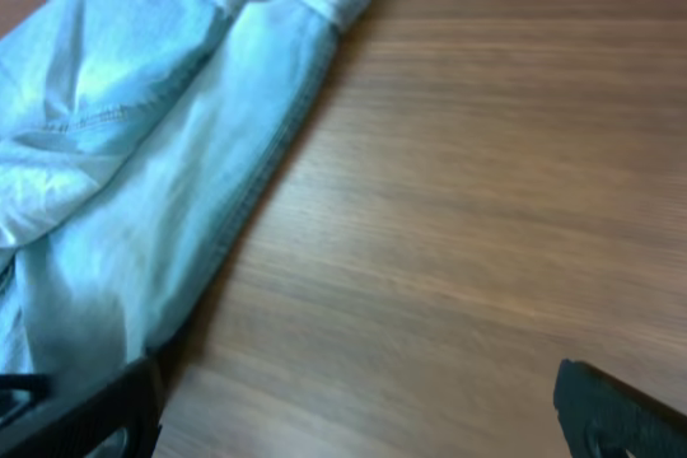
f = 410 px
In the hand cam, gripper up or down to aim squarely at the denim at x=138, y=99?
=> Up.
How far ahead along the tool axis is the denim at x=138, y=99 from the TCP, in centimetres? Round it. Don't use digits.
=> Twenty-two centimetres.
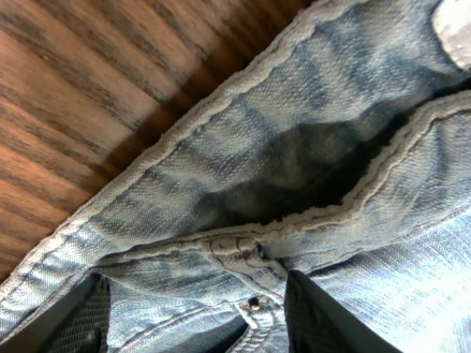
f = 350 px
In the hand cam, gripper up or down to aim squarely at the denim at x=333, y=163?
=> Up.
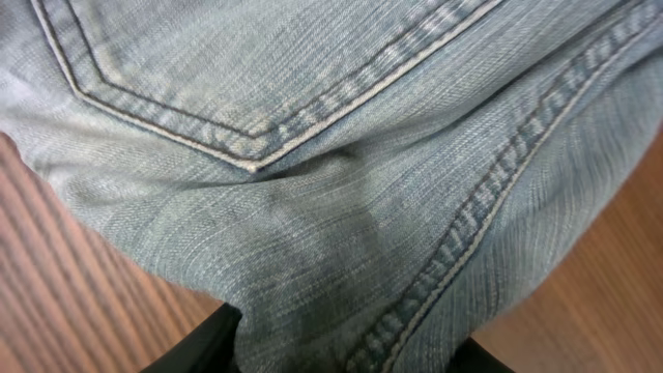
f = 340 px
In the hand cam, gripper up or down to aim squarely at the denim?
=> Up.
